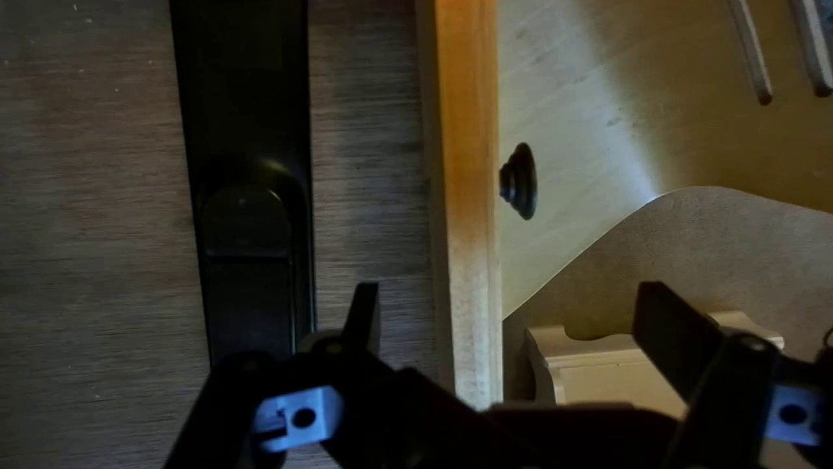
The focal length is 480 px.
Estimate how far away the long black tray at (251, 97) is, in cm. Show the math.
Physical size ≈ 4.7 cm
Edge pixels: (189, 184), (311, 180)
Apparent size = √((311 - 189)² + (184 - 180)²) = 122 px
Distance = focal length × physical size / apparent size = 480 × 4.7 / 122 = 18.5 cm
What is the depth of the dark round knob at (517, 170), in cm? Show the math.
Physical size ≈ 2.7 cm
Edge pixels: (517, 145), (519, 215)
Apparent size = √((519 - 517)² + (215 - 145)²) = 70 px
Distance = focal length × physical size / apparent size = 480 × 2.7 / 70 = 18.5 cm
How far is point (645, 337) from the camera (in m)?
0.15
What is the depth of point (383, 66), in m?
0.20
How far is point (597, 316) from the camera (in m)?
0.97
